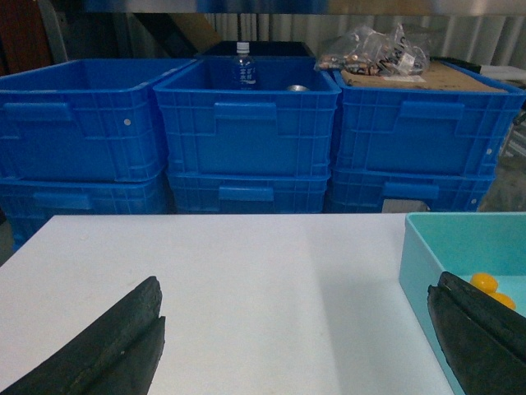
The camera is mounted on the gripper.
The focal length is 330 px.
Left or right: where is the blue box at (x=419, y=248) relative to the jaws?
Right
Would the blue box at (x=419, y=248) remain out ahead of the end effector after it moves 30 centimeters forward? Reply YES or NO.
NO
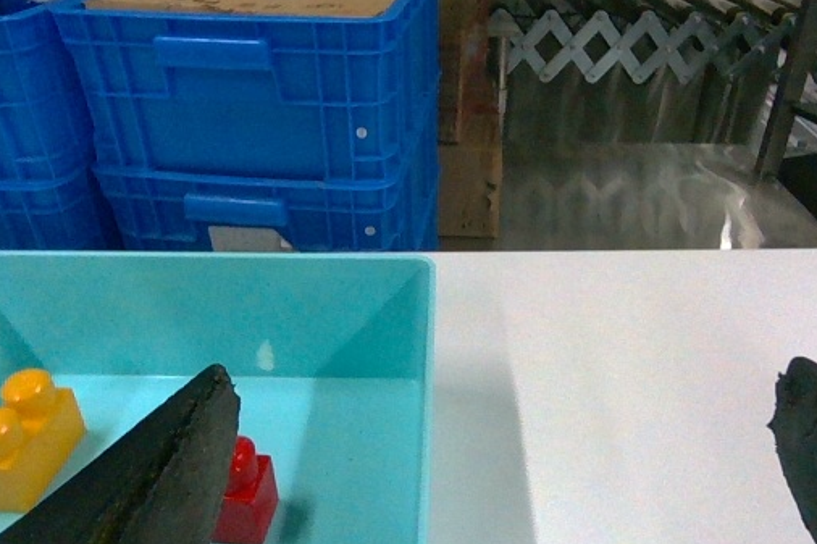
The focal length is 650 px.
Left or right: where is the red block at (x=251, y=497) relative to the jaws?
Left
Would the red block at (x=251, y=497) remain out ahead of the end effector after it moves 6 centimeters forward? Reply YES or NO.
YES
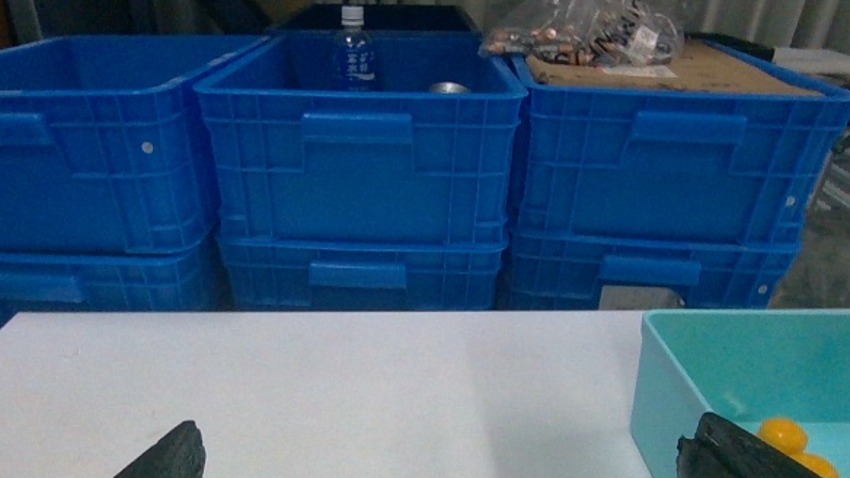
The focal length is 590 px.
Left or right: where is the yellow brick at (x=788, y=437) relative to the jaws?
Right
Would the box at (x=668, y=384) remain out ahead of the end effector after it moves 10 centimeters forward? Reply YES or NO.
YES
